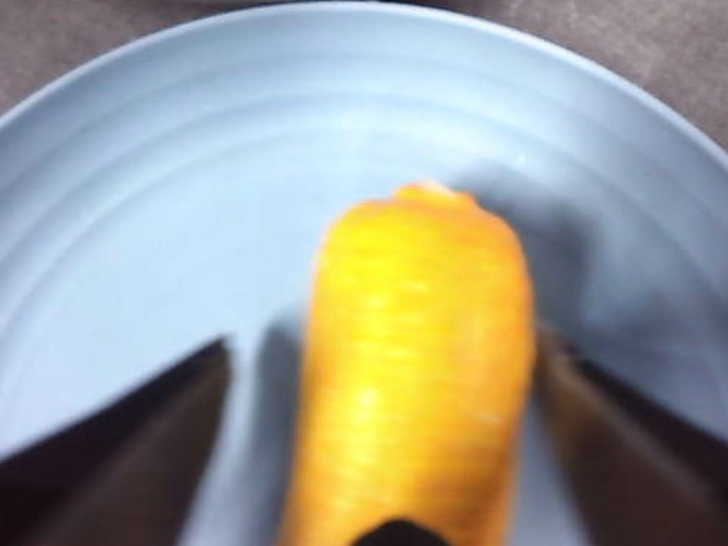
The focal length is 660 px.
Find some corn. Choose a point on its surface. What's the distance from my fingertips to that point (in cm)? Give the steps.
Where the fingertips would meet: at (387, 351), depth ≈ 13.4 cm
Corn: at (413, 371), depth ≈ 9.9 cm
Forward = object depth − fingertip depth = 9.9 − 13.4 = -3.5 cm
Right of the fingertips ≈ 0.4 cm
Down from the fingertips ≈ -0.4 cm
Straight-line distance = √(forward² + right² + down²) = √((-3.5)² + 0.4² + (-0.4)²) = 3.5 cm
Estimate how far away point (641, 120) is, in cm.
12.5
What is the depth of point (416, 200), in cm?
11.4
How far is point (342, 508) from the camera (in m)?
0.098
